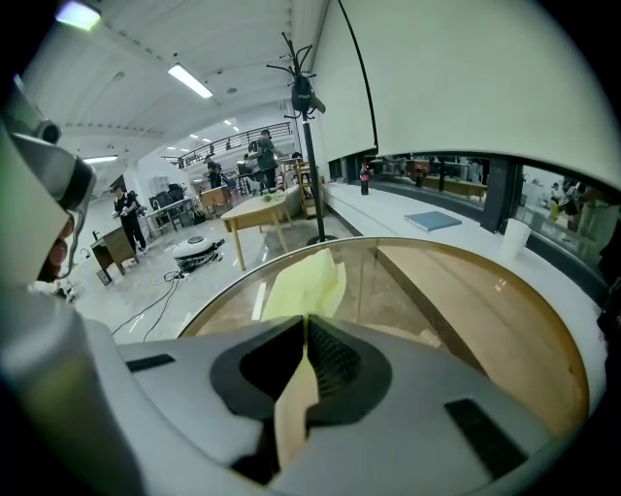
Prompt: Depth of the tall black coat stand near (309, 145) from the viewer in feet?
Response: ~3.1 ft

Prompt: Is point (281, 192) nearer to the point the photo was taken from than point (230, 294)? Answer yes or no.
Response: no

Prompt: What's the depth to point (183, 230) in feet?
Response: ~10.5 ft

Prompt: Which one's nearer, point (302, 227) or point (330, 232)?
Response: point (330, 232)

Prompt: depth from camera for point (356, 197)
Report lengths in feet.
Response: ~3.7 ft

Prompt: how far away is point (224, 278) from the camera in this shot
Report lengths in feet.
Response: ~3.6 ft

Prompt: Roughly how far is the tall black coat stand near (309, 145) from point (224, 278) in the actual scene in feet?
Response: ~4.0 ft

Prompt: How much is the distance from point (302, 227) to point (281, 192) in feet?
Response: ~1.9 ft

